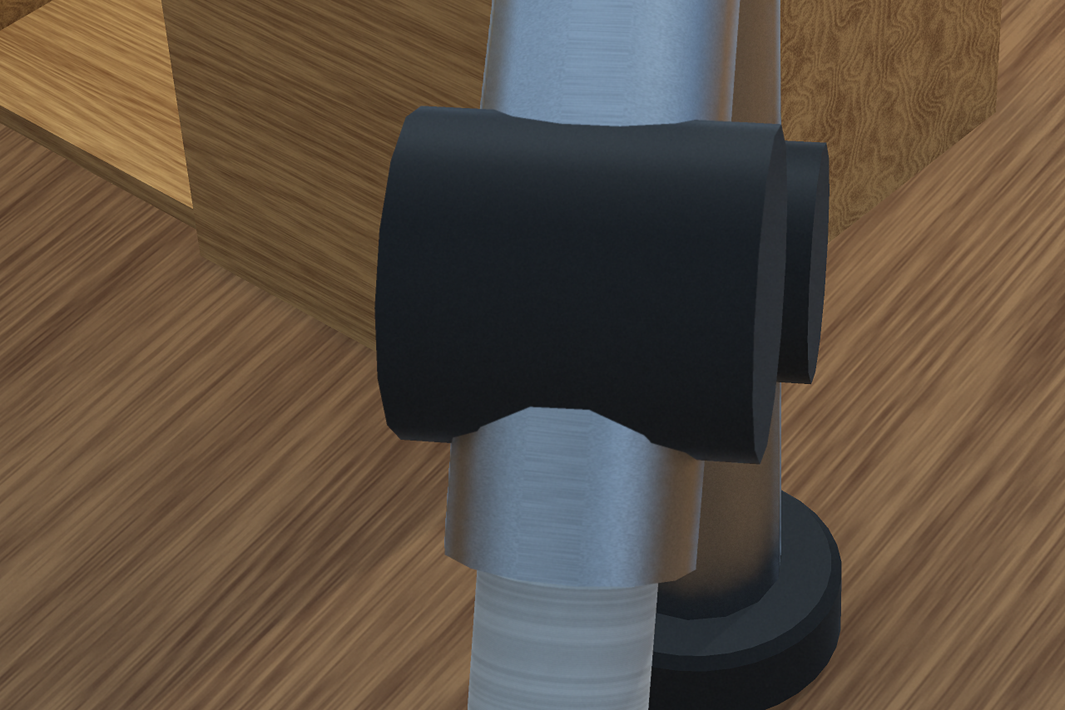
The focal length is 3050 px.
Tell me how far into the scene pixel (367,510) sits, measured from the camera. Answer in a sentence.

The depth is 4.1 feet.

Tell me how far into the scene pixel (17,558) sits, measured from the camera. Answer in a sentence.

The depth is 4.1 feet.

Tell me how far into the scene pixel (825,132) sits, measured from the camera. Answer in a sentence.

The depth is 4.4 feet.

